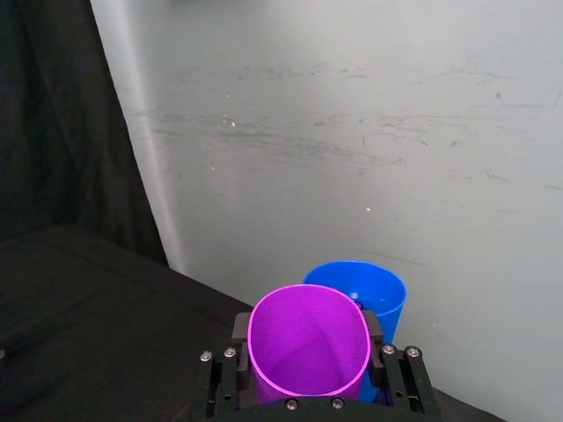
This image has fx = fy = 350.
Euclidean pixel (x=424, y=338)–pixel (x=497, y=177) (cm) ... 35.7
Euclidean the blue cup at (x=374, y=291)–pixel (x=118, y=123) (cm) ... 81.3
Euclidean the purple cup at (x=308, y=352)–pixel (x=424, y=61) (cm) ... 48.5
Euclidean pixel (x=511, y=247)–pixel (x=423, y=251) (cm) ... 13.4
